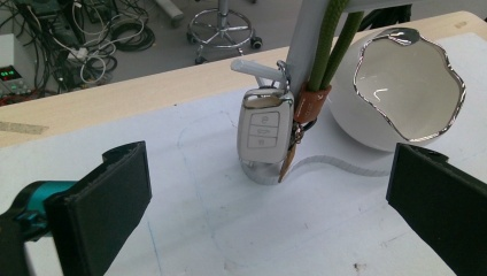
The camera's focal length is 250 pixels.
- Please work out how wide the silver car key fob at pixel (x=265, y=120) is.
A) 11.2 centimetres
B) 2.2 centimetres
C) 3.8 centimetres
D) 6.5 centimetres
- C) 3.8 centimetres
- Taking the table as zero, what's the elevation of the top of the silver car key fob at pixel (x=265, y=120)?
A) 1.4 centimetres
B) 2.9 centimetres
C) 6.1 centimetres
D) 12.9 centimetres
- D) 12.9 centimetres
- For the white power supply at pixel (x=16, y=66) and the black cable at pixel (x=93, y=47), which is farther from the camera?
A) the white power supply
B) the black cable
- B) the black cable
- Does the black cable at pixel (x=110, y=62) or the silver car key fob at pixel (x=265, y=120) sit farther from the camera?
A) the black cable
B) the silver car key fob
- A) the black cable
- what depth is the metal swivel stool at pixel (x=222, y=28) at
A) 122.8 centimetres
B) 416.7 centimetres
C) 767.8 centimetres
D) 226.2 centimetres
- A) 122.8 centimetres
